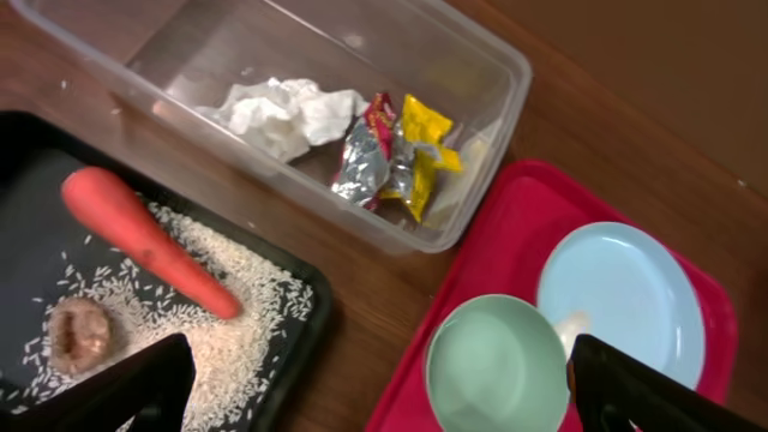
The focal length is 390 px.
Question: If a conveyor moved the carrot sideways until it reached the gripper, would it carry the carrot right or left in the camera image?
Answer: Right

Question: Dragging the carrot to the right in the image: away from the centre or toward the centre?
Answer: Toward the centre

